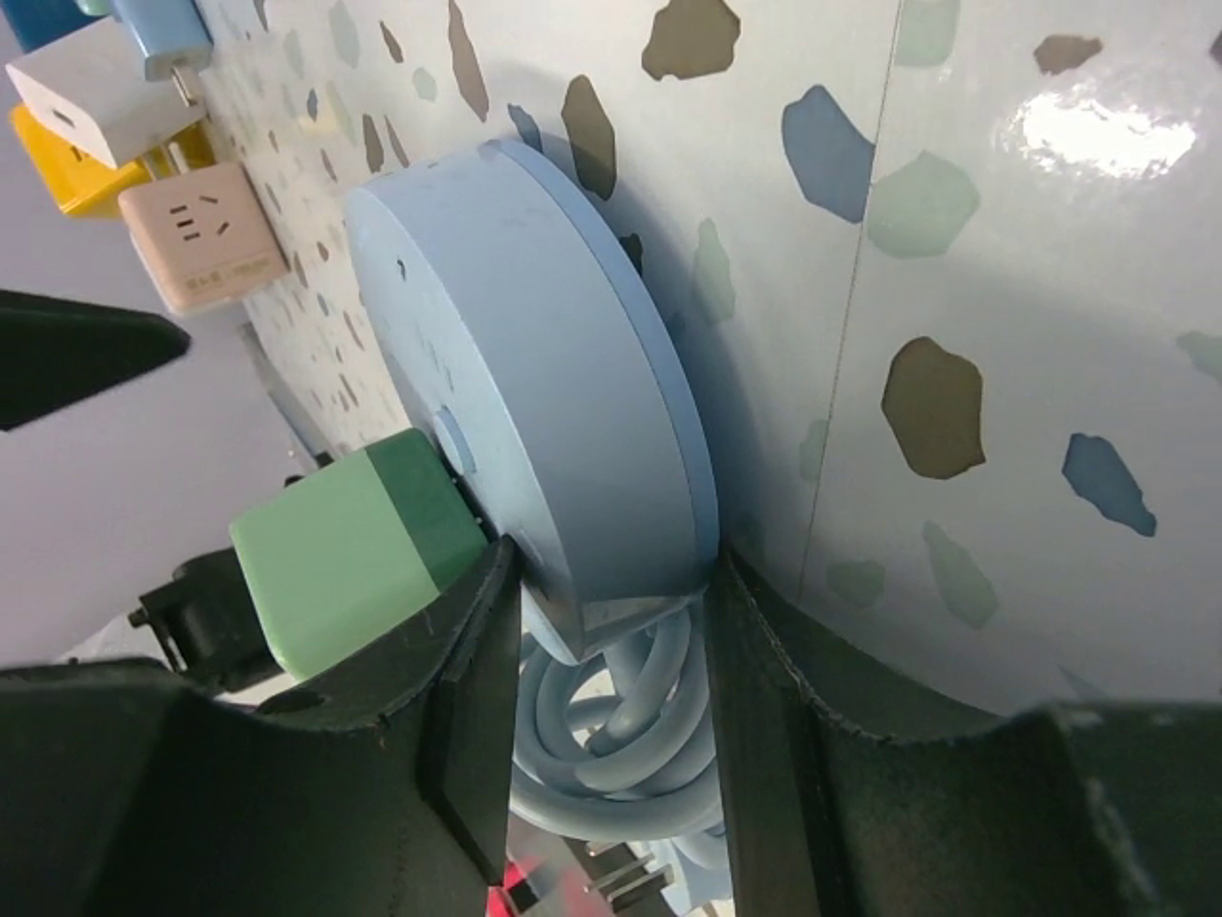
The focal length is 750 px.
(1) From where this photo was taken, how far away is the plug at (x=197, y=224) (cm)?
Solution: 35.2 cm
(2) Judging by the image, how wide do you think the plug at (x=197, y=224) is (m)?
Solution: 0.059 m
